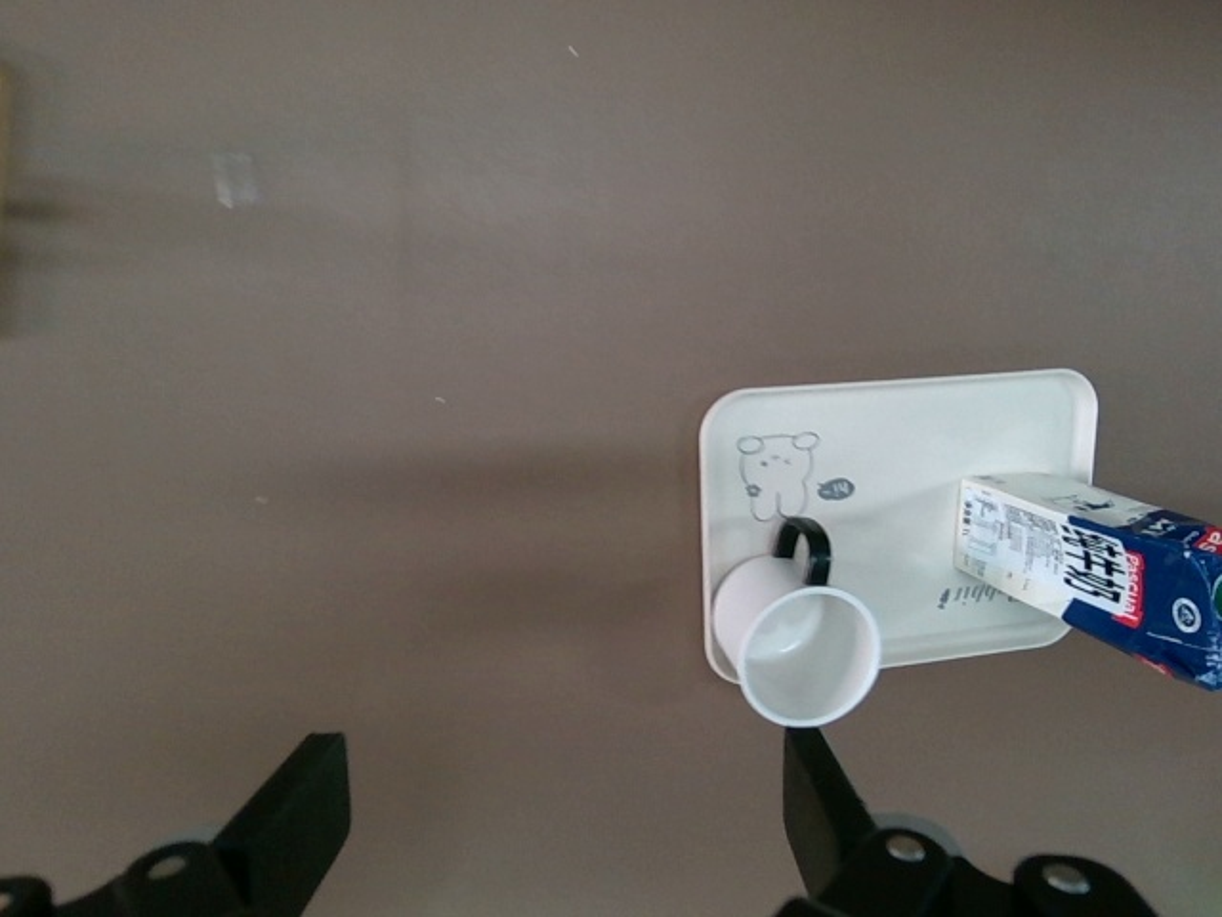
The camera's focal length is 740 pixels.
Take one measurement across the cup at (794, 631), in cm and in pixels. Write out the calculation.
Physical size ≈ 11.7 cm
Edge pixels: (753, 558), (841, 714)
Size in pixels = √((841 - 753)² + (714 - 558)²) = 179 px
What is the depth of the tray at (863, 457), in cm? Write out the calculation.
Physical size ≈ 22.2 cm
Edge pixels: (891, 380), (910, 664)
Size in pixels = √((910 - 891)² + (664 - 380)²) = 285 px
Distance from the camera = focal length · physical size / size in pixels = 740 · 22.2 / 285 = 57.6 cm
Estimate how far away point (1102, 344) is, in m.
0.548
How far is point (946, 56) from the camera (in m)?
0.490
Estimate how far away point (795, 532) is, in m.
0.521
